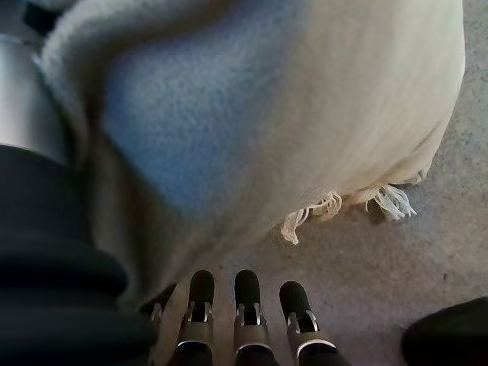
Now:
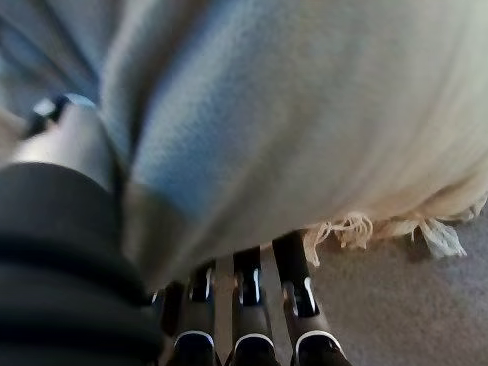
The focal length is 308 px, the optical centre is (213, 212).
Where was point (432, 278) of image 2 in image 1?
[388, 236]
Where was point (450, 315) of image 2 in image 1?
[404, 265]
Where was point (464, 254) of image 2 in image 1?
[414, 213]
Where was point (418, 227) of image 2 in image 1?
[376, 193]
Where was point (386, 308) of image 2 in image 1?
[351, 266]
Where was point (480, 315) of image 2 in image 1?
[428, 262]
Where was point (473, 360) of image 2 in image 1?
[424, 300]
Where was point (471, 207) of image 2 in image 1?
[419, 171]
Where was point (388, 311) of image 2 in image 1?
[353, 268]
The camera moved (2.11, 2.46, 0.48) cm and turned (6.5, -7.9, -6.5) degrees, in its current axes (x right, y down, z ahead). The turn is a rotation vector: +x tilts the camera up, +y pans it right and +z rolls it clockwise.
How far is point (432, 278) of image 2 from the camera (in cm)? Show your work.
Match in image 1: (388, 236)
Lens distortion: too large to triangulate
Depth ≈ 31.6 cm
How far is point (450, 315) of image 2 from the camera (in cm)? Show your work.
Match in image 1: (404, 265)
Lens distortion: too large to triangulate
Depth ≈ 30.7 cm
